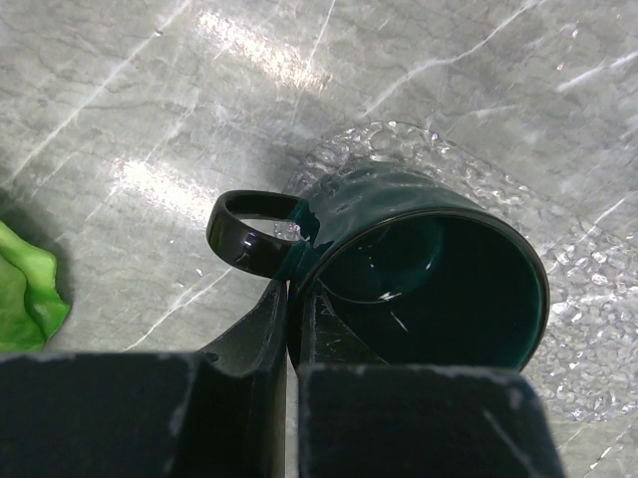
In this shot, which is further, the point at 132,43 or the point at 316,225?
the point at 132,43

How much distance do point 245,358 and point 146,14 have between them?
0.172 meters

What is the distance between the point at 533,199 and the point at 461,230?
7.5 centimetres

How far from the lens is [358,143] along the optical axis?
0.200 meters

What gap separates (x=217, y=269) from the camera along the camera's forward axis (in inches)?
8.47

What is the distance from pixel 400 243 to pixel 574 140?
11.2 cm

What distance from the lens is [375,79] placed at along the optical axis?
0.191m

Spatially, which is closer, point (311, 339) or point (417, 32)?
point (311, 339)

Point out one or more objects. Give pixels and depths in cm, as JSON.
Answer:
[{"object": "dark green mug", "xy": [429, 269], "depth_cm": 20.0}]

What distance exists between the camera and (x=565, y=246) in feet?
0.748

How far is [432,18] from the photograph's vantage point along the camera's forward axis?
0.604 feet

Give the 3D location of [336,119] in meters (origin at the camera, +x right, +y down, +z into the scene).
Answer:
(0.009, -0.061, 0.195)

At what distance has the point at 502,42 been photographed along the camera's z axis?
0.624 feet

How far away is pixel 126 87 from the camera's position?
0.183 m

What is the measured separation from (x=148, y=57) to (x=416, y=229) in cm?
15.2

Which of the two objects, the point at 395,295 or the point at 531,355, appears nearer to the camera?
the point at 531,355

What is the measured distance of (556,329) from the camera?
246 mm

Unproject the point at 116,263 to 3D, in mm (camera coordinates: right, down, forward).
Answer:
(-109, 12, 210)
